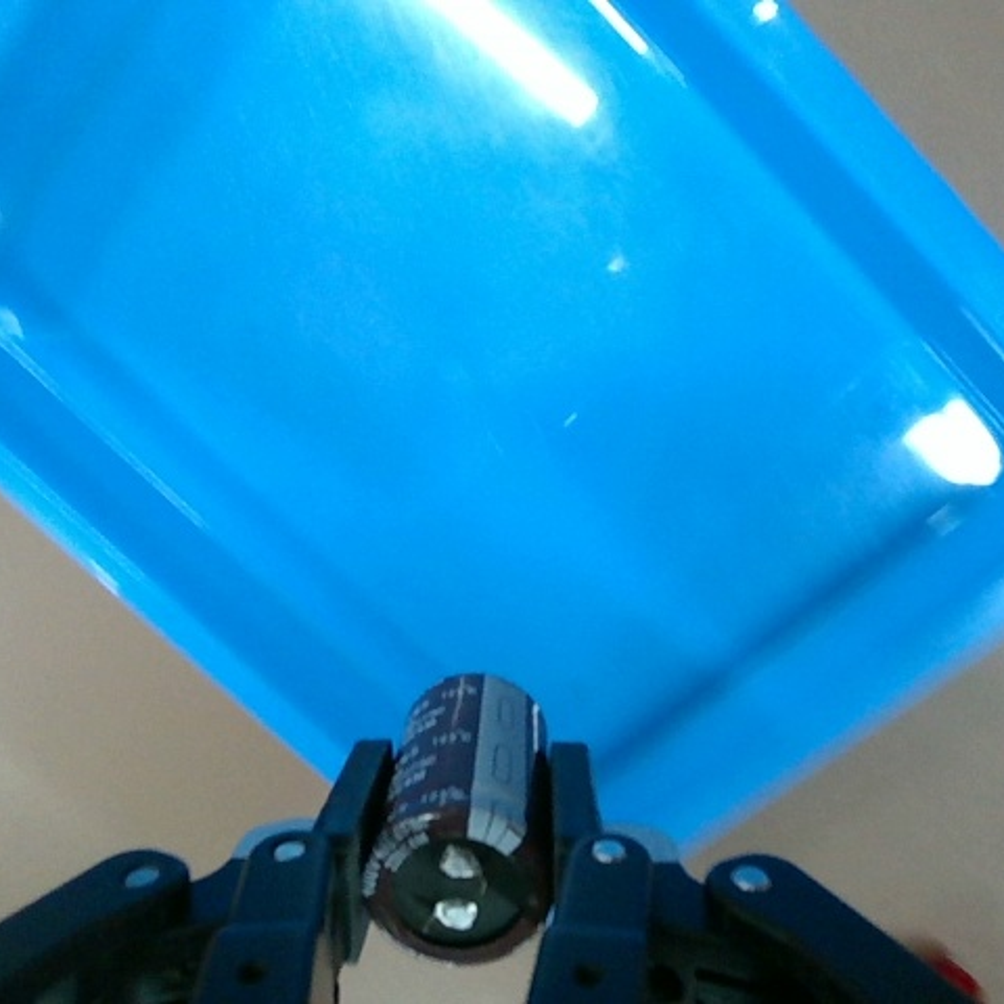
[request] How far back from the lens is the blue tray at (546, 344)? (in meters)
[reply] 0.258 meters
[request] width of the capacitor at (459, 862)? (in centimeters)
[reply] 2.7 centimeters
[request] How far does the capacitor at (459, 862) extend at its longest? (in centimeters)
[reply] 4.9 centimeters
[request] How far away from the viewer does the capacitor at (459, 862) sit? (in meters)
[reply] 0.123 meters
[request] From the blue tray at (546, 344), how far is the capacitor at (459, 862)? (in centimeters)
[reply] 17.3 centimeters
